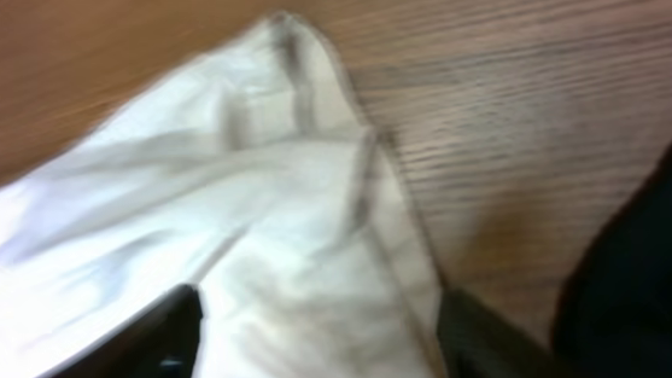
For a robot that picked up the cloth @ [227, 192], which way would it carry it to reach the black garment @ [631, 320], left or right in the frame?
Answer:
right
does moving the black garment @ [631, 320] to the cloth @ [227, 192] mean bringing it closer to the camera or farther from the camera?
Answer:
farther
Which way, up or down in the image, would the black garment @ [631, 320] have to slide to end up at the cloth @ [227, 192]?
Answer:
up
